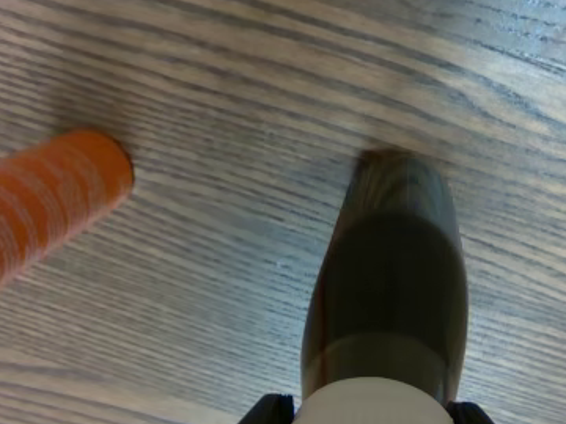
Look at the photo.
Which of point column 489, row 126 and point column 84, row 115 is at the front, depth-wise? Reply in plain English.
Of point column 489, row 126 and point column 84, row 115, nearest the camera position is point column 489, row 126.
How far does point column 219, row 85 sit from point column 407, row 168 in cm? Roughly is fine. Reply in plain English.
Point column 219, row 85 lies at a distance from point column 407, row 168 of about 6 centimeters.
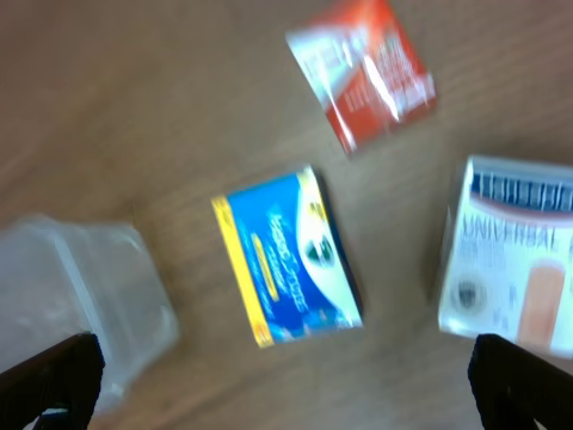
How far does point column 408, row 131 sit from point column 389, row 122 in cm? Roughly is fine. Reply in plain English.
Point column 408, row 131 lies at a distance from point column 389, row 122 of about 3 centimeters.
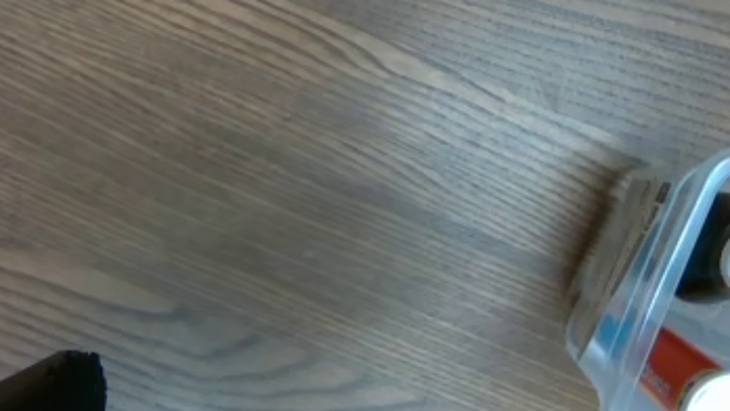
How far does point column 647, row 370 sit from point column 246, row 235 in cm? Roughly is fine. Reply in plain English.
Point column 647, row 370 lies at a distance from point column 246, row 235 of about 20 centimeters.
